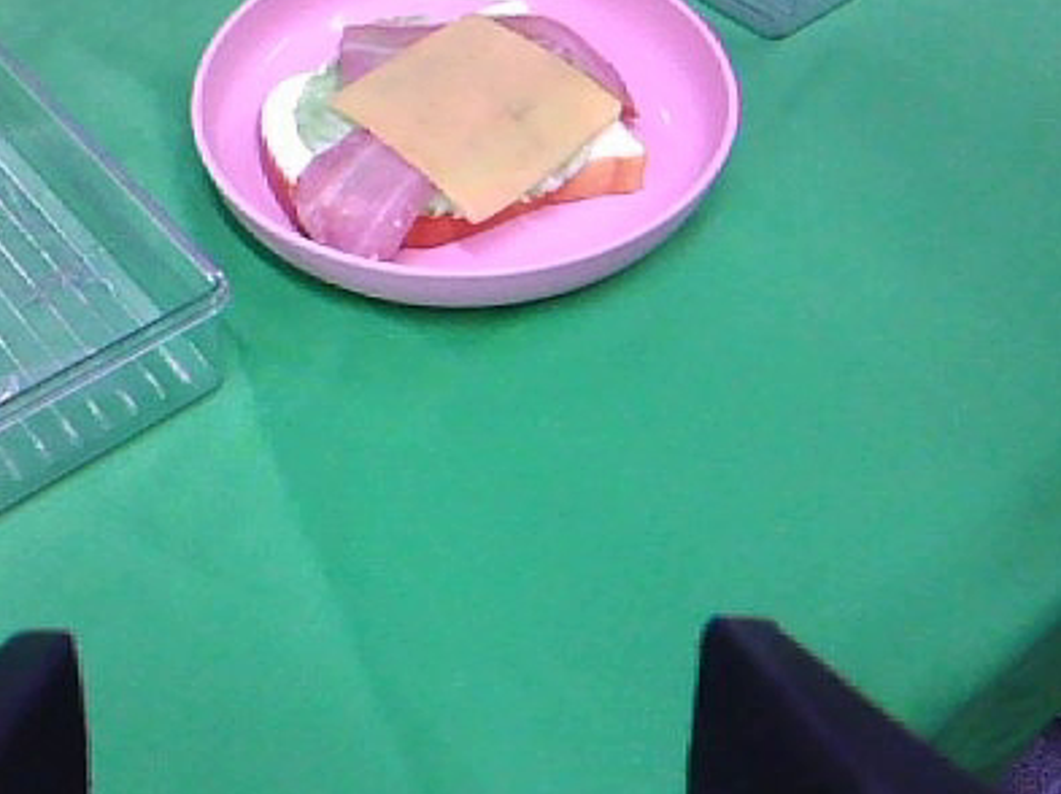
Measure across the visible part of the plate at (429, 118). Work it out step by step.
True size ~ 20.8 cm
Edges: (193, 118), (738, 118)
Apparent size = 738 - 193 = 545 px
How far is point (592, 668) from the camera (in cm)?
38.9
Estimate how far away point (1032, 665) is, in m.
0.409
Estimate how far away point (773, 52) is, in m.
0.576
